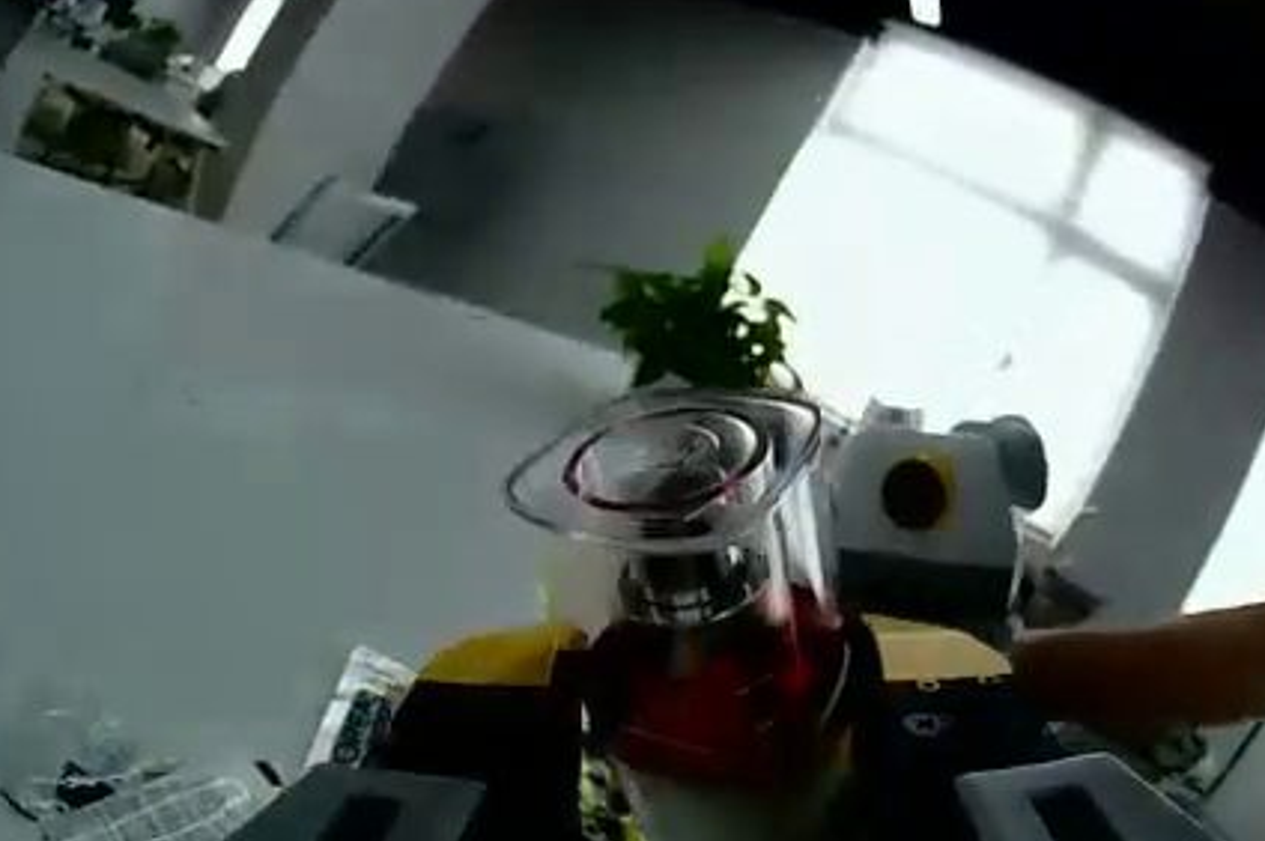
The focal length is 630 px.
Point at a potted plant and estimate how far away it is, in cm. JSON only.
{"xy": [705, 326], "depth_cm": 110.0}
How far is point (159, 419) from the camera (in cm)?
32.2
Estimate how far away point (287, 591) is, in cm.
27.6
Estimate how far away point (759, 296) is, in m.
1.21
